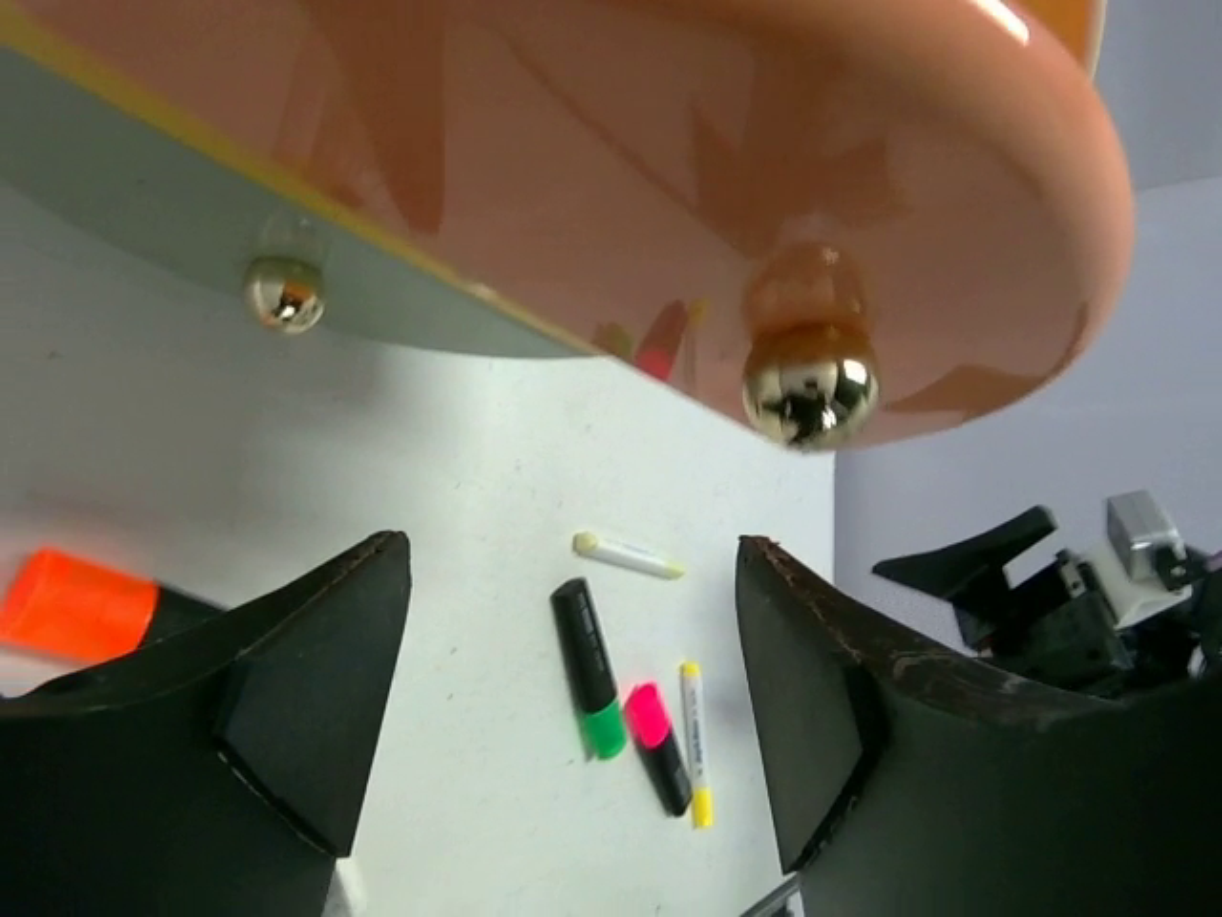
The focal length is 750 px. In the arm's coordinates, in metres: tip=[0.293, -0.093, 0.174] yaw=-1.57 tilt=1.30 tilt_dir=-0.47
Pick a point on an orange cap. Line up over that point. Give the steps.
Orange cap: at (79, 610)
Spot straight below the gripper: (139, 558)
Offset right in the image ≈ -0.022 m
Offset up in the image ≈ -0.015 m
Image right, in the arm's axes = (cos(yaw), sin(yaw)) = (cos(-1.57), sin(-1.57)) = (0.001, -1.000)
Image up, in the arm's axes = (-sin(yaw), cos(yaw)) = (1.000, 0.001)
Move = offset right × image right + offset up × image up = -0.022 × (0.001, -1.000) + (-0.015) × (1.000, 0.001) = (-0.015, 0.022) m
Target = tip + move = (0.293, -0.093) + (-0.015, 0.022) = (0.278, -0.071) m
Length of the move = √((-0.015)² + 0.022²) = 0.027 m
Already lined up (within 0.02 m)? 0.027 ≥ 0.02, so no
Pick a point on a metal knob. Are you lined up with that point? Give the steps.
Metal knob: at (281, 287)
Spot straight below the gripper: (139, 558)
Offset right in the image ≈ -0.001 m
Offset up in the image ≈ 0.075 m
Image right, in the arm's axes = (cos(yaw), sin(yaw)) = (cos(-1.57), sin(-1.57)) = (0.001, -1.000)
Image up, in the arm's axes = (-sin(yaw), cos(yaw)) = (1.000, 0.001)
Move = offset right × image right + offset up × image up = -0.001 × (0.001, -1.000) + 0.075 × (1.000, 0.001) = (0.075, 0.001) m
Target = tip + move = (0.293, -0.093) + (0.075, 0.001) = (0.368, -0.092) m
Length of the move = √(0.075² + 0.001²) = 0.075 m
Lined up (within 0.02 m)? 0.075 ≥ 0.02, so no
